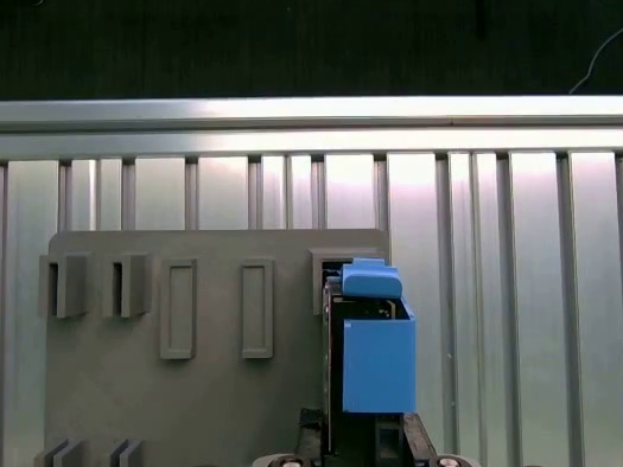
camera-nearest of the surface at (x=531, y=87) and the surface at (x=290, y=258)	surface at (x=290, y=258)
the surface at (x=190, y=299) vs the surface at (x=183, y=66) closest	surface at (x=190, y=299)
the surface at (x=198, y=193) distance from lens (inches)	11.7
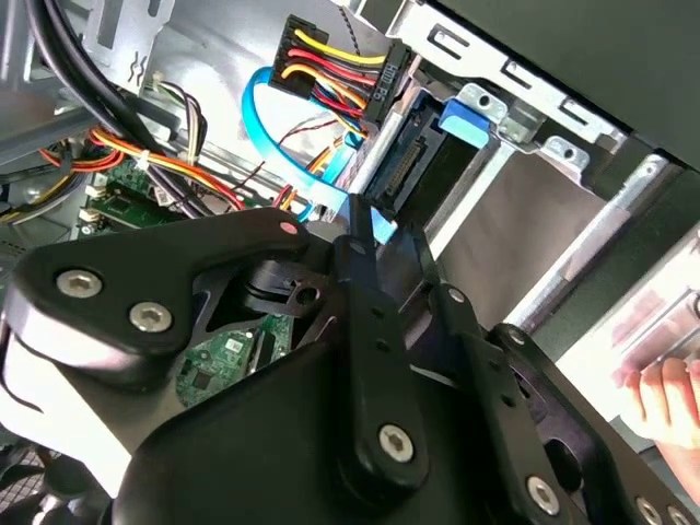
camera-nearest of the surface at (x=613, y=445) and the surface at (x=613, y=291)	surface at (x=613, y=445)
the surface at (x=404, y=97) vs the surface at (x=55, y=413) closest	surface at (x=55, y=413)
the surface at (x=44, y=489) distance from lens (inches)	12.0
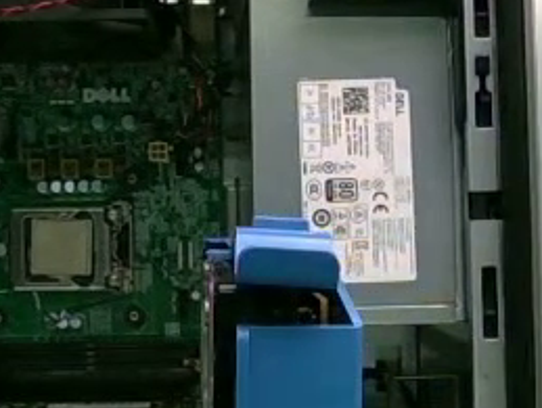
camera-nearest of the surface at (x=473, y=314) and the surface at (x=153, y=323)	surface at (x=473, y=314)
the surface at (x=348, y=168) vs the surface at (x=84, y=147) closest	surface at (x=348, y=168)
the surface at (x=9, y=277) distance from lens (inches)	17.4
